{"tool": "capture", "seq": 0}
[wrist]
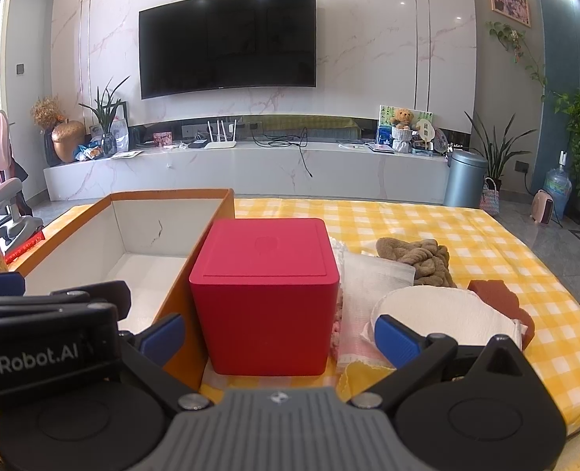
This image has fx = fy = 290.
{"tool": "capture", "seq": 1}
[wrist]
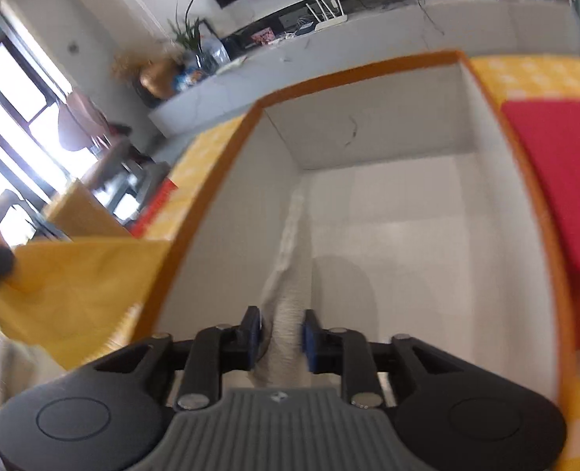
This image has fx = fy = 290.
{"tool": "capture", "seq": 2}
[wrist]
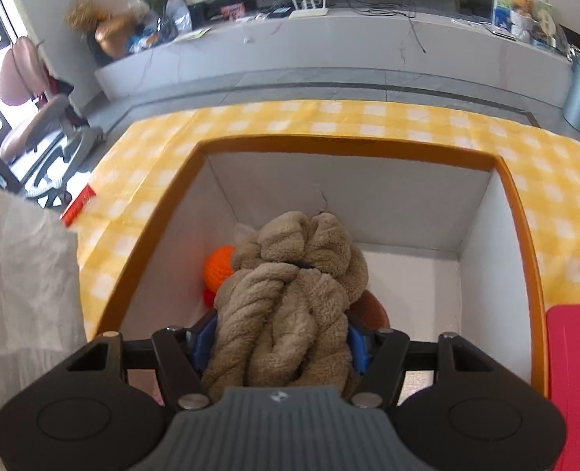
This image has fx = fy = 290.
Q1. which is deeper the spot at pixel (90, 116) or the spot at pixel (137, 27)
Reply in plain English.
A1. From the camera's viewpoint, the farther of the spot at pixel (90, 116) and the spot at pixel (137, 27) is the spot at pixel (90, 116).

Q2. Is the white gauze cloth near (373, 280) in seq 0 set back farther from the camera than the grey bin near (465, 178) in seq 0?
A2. no

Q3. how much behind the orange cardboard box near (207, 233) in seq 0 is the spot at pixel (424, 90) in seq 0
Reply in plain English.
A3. The offset in depth of the spot at pixel (424, 90) in seq 0 relative to the orange cardboard box near (207, 233) in seq 0 is 1.36 m.

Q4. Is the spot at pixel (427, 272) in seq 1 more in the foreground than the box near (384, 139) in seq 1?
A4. yes

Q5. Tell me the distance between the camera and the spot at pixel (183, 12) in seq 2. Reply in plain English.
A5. Seen from the camera, the spot at pixel (183, 12) in seq 2 lies at a depth of 1.32 m.

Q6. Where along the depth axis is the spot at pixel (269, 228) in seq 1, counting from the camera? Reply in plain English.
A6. By my estimate, the spot at pixel (269, 228) in seq 1 is 0.29 m from the camera.

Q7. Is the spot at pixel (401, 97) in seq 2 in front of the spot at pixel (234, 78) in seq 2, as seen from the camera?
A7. yes

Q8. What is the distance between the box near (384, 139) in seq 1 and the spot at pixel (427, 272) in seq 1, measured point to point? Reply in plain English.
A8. Measured point to point, the box near (384, 139) in seq 1 and the spot at pixel (427, 272) in seq 1 are 0.14 m apart.

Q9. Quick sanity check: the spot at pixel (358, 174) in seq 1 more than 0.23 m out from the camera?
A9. yes

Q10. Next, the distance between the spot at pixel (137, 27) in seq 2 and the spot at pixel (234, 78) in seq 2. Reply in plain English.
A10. Taking depth into account, the spot at pixel (137, 27) in seq 2 and the spot at pixel (234, 78) in seq 2 are 0.90 m apart.

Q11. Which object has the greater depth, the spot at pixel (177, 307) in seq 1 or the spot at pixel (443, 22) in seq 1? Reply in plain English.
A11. Depth comparison of the spot at pixel (177, 307) in seq 1 and the spot at pixel (443, 22) in seq 1: the farther is the spot at pixel (443, 22) in seq 1.

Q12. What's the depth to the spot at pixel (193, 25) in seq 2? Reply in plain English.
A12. Seen from the camera, the spot at pixel (193, 25) in seq 2 lies at a depth of 1.42 m.

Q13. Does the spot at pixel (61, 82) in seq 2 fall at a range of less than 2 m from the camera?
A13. yes

